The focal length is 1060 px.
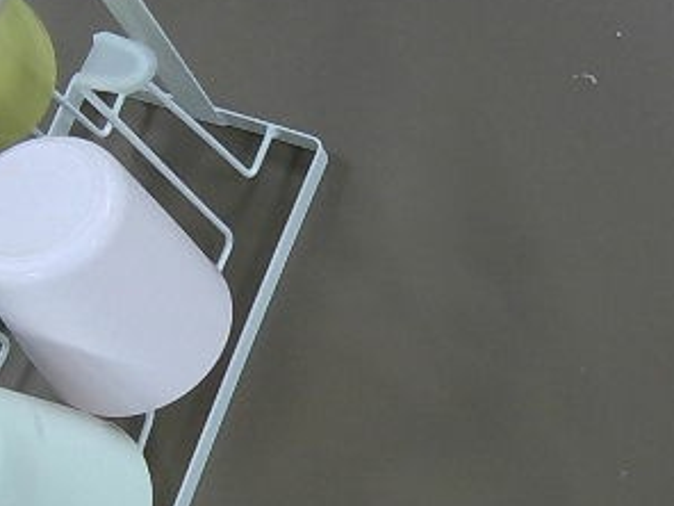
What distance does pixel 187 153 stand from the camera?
1.731ft

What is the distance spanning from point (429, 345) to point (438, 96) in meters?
0.123

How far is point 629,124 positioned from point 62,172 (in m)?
0.264

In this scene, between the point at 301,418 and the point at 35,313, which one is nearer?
the point at 35,313

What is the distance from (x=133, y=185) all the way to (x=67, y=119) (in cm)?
19.9

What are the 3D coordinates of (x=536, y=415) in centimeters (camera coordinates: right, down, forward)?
(8.6, 7.0, 44.9)

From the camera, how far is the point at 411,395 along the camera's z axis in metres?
0.464

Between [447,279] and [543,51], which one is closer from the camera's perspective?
[447,279]

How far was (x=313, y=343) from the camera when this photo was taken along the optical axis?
481mm

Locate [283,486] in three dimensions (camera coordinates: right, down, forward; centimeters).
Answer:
(-2.4, 10.2, 46.1)

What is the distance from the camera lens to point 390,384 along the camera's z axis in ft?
1.533

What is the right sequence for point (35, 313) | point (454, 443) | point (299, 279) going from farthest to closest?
1. point (299, 279)
2. point (454, 443)
3. point (35, 313)

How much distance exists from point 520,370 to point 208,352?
0.144 m

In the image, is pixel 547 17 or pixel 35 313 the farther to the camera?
pixel 547 17

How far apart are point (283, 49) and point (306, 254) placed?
0.108 m

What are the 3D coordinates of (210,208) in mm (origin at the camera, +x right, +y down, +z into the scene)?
(-59, -20, 514)

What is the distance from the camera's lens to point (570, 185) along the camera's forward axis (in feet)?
1.586

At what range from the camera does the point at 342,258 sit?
0.493 m

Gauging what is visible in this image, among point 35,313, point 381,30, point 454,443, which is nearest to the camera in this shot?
point 35,313

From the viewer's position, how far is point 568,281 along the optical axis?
46.8 cm

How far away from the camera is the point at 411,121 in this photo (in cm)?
51.1

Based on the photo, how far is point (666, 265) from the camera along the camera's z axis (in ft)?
1.513

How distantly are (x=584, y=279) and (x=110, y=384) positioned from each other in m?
0.212
